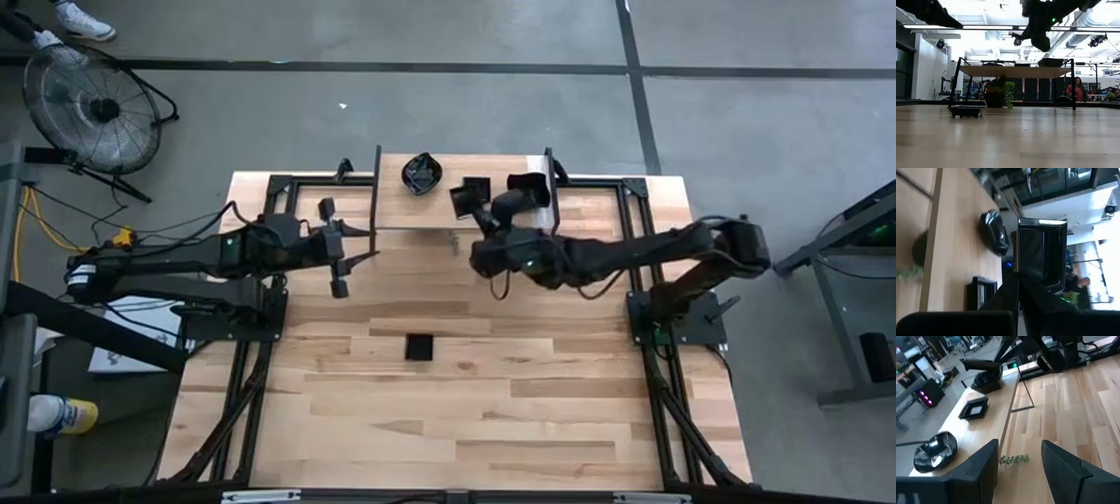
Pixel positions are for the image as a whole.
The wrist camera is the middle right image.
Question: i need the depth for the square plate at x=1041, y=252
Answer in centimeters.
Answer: approx. 12.6 centimeters

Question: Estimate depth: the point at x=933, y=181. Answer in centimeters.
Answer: approx. 38.5 centimeters

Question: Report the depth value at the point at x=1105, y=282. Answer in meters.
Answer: approx. 3.525 meters

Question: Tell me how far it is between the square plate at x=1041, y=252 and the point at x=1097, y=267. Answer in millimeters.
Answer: approx. 4200 millimeters

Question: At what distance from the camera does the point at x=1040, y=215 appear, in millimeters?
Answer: approx. 5333 millimeters

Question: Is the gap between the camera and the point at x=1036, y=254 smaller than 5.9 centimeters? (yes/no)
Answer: no

